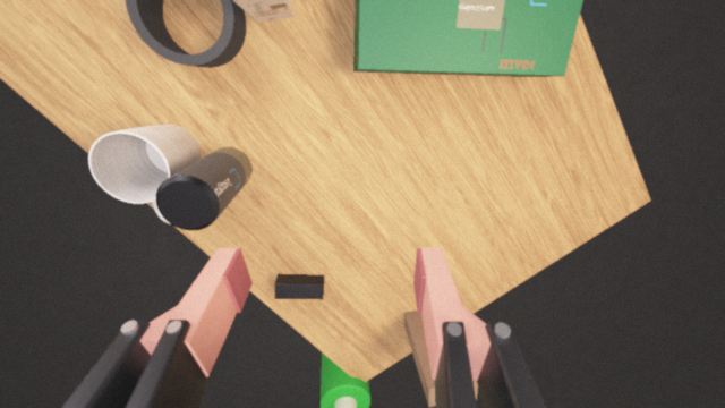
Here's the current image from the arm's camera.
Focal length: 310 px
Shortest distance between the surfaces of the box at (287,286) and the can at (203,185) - 142 mm
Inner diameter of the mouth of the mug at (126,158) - 68 mm
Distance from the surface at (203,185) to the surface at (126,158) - 148 mm
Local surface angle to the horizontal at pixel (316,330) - 0°
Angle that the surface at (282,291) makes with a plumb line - 90°
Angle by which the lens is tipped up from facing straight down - 22°
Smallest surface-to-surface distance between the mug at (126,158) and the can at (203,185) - 7 mm
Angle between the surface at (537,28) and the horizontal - 0°
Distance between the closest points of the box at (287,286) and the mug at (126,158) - 146 mm
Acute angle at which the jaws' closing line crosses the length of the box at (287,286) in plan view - 7°
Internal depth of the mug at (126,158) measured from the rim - 86 mm
